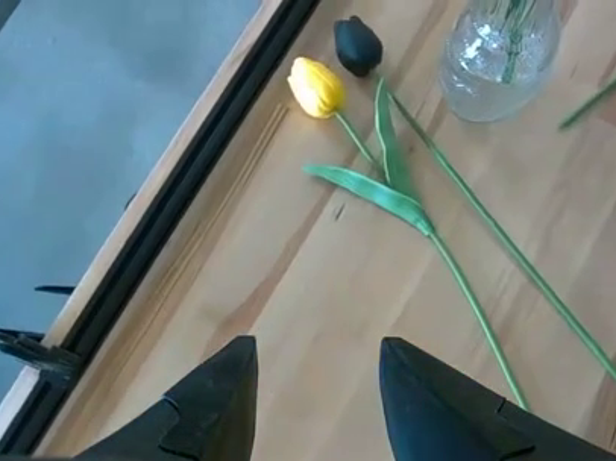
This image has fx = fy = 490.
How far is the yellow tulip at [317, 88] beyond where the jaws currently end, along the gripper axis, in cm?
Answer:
29.7
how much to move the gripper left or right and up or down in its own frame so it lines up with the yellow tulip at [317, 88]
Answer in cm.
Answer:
right 1.7 and up 6.3
